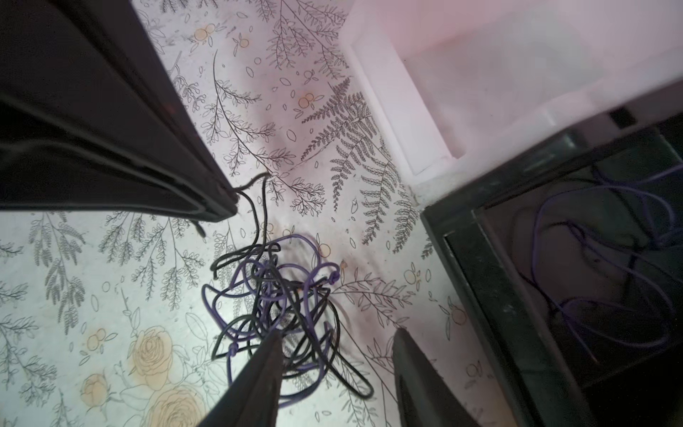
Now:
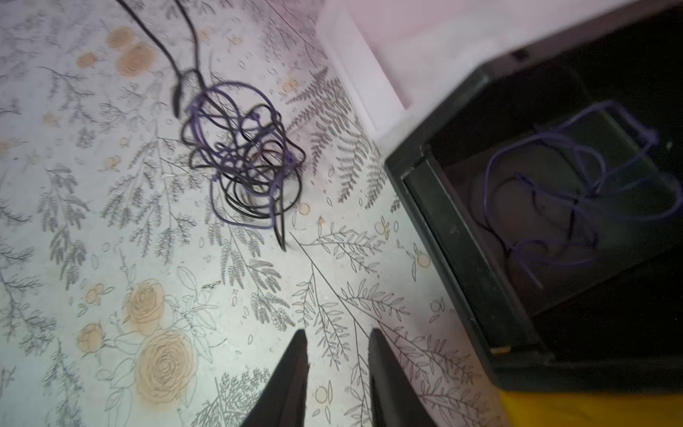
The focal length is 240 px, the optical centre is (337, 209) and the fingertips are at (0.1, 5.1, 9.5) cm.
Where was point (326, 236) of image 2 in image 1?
[349, 284]
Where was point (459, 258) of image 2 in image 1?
[513, 340]
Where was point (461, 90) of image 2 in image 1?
[538, 156]
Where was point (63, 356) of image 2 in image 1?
[66, 409]
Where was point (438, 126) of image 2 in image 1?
[500, 190]
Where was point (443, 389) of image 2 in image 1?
out of view
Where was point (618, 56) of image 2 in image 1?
out of view
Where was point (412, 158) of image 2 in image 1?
[461, 220]
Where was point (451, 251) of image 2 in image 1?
[503, 329]
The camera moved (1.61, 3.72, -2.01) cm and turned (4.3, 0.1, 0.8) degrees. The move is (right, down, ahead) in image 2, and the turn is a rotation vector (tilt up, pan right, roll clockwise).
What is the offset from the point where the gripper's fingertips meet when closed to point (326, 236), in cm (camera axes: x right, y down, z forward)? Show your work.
Same point in image 1: (349, 284)
Lens distortion: small
Corrected for the turn = (349, 284) rotated by (-4.3, -0.1, -0.8) degrees = (350, 304)
Shift in y = 304 - 236 = 68 px
Pixels from centre = 304 - 209 = 95 px
Depth = (focal length * move down - pixels from centre * move ahead) / shift = (240 * 3.72 - 95 * (-2.01)) / 68 = (892.8 - (-190.95)) / 68 = 1083.75 / 68 = 15.9 cm
Right of the camera = (x - centre x) * depth / focal length = (326 - 337) * 15.9 / 240 = -0.7 cm
Down from the camera = (y - centre y) * depth / focal length = (236 - 209) * 15.9 / 240 = 1.8 cm
Offset = (right, down, depth) - fingertips = (-0.7, 1.8, 15.9) - (0.1, 5.1, 9.5) = (-0.8, -3.3, 6.4) cm
If I closed now, would that point be between the fingertips? no
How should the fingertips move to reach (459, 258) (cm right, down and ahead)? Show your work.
Same point in image 1: (513, 340)
Lens distortion: small
Corrected for the turn = (513, 340) rotated by (-4.3, -0.1, -0.8) degrees = (522, 362)
Shift in y = 362 - 258 = 104 px
Pixels from centre = 362 - 209 = 153 px
Depth = (focal length * move down - pixels from centre * move ahead) / shift = (240 * 3.72 - 153 * (-2.01)) / 104 = (892.8 - (-307.53)) / 104 = 1200.33 / 104 = 11.5 cm
Right of the camera ≈ 5.9 cm
Down from the camera ≈ 2.2 cm
Offset = (right, down, depth) - fingertips = (5.9, 2.2, 11.5) - (0.1, 5.1, 9.5) = (5.8, -2.9, 2.0) cm
If I closed now, would that point be between the fingertips? no
